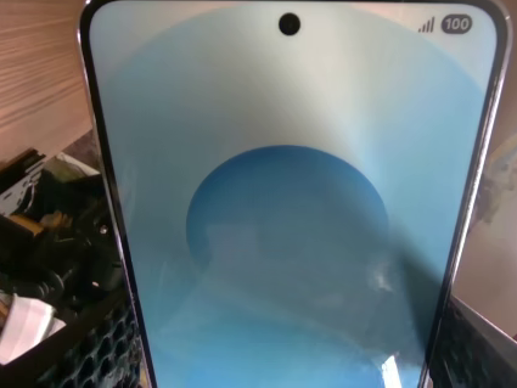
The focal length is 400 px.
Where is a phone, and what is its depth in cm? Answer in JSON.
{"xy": [293, 101], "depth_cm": 6.8}
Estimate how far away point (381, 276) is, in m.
0.08
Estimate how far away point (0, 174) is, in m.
0.52
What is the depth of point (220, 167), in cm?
7.3
